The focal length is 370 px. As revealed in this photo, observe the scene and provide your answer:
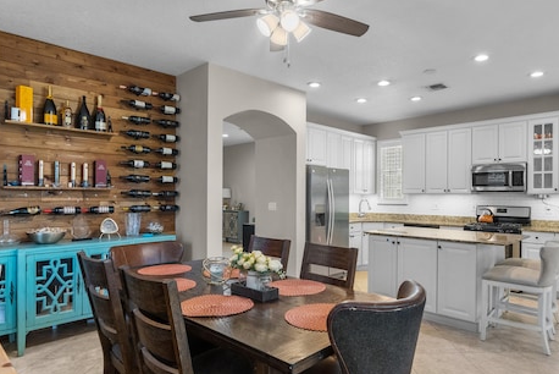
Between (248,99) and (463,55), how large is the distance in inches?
93.2

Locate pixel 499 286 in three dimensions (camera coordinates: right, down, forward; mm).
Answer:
(1947, 877, 3131)

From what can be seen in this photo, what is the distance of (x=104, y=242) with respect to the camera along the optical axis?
361 centimetres

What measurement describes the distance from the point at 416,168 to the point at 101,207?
4671 millimetres

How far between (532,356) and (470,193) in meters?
3.22

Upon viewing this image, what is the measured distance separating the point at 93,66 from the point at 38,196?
1.40m

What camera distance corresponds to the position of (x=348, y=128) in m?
6.96

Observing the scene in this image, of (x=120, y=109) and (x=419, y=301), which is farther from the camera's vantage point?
(x=120, y=109)

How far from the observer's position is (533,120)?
4.86 metres

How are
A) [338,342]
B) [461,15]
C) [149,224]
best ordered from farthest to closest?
[149,224] > [461,15] > [338,342]

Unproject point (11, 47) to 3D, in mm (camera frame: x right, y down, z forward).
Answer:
(-2366, -1238, 3585)

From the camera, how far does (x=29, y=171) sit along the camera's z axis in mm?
3578

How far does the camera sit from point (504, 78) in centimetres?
434

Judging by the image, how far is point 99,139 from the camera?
160 inches

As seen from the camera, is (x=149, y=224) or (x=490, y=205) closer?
(x=149, y=224)

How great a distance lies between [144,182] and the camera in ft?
14.2

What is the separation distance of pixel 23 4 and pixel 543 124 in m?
5.75

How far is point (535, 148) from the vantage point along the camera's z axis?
15.9 ft

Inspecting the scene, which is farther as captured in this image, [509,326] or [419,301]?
[509,326]

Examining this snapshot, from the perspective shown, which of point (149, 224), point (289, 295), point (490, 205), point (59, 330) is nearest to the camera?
point (289, 295)

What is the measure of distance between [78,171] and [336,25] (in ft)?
9.71

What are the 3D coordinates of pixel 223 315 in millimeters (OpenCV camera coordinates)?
(-239, 566, 1650)

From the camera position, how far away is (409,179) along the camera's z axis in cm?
623
